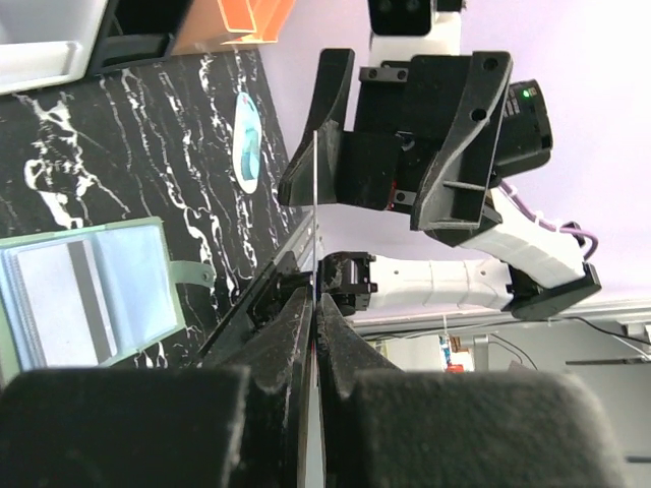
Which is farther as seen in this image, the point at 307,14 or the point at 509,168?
the point at 307,14

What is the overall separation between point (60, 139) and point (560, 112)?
2.419 ft

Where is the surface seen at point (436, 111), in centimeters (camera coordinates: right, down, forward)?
(7.2, -8.2, 24.0)

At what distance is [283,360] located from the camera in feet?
0.262

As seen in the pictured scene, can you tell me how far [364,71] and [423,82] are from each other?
4.6 centimetres

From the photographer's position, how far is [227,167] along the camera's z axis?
1.715ft

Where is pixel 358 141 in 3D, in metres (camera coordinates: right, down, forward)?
(0.027, -0.070, 0.265)

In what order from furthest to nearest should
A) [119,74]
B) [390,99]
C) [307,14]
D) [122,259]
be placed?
1. [307,14]
2. [119,74]
3. [122,259]
4. [390,99]

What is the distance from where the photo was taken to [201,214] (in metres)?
0.448

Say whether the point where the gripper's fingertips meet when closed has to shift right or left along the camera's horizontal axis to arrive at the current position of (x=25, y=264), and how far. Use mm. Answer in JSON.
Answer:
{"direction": "left", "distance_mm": 172}

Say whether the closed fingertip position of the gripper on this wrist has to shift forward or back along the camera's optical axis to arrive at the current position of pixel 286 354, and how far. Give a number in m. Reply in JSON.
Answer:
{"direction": "back", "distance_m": 0.066}

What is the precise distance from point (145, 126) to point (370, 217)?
54.7 centimetres

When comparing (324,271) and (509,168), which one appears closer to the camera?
(509,168)

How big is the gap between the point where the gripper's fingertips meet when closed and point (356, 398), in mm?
117

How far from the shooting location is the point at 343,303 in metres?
0.541

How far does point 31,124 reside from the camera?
26.2cm

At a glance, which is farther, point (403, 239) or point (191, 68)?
point (403, 239)

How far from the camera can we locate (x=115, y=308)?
11.56 inches

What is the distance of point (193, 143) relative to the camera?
0.453 meters

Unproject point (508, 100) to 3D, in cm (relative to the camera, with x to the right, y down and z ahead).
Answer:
(13.9, -10.8, 29.0)

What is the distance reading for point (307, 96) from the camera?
759mm

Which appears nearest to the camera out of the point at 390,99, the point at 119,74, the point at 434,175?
the point at 434,175

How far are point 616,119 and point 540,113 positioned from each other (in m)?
0.528

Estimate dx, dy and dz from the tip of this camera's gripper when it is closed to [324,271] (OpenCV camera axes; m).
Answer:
(0.011, 0.016, 0.411)

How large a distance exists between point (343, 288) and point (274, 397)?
0.495m

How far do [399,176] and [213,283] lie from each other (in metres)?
0.264

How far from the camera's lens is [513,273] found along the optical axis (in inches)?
20.98
